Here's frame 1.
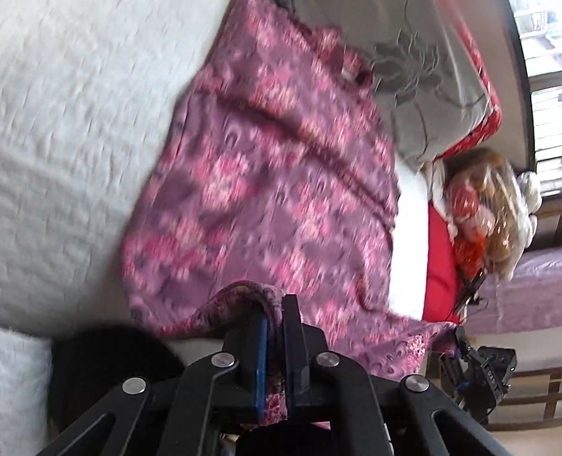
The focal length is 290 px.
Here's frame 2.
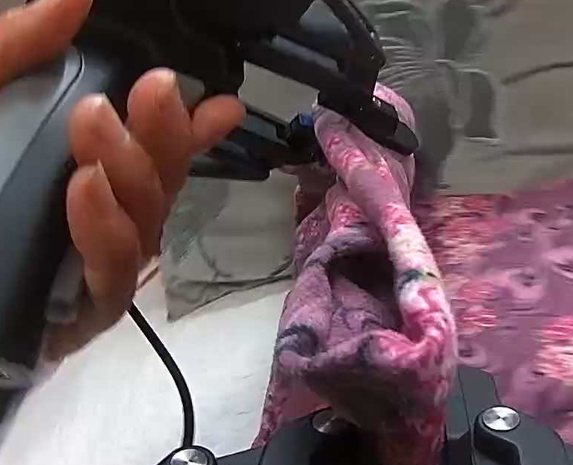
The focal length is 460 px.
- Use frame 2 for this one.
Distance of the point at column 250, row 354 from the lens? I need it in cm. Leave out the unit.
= 34
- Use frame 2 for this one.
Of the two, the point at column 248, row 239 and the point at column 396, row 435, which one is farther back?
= point at column 248, row 239
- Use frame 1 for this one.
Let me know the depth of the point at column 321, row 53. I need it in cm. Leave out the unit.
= 36
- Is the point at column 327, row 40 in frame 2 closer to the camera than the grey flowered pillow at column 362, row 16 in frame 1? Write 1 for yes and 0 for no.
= 1
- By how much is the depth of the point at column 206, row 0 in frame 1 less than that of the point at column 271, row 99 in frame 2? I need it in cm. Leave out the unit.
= 13
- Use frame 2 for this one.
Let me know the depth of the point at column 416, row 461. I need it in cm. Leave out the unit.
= 7
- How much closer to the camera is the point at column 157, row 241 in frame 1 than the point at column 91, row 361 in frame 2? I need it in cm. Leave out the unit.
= 32
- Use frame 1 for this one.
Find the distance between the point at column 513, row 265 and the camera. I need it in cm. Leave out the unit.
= 103
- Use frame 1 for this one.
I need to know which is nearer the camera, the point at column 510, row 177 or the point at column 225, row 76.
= point at column 225, row 76
